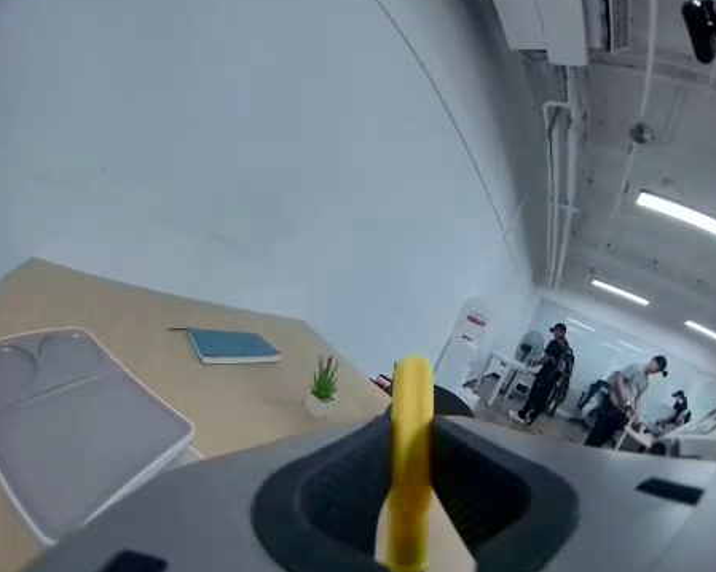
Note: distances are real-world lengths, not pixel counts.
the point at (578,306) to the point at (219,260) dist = 235.9in
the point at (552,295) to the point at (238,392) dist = 230.7in
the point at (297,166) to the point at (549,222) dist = 130.5in
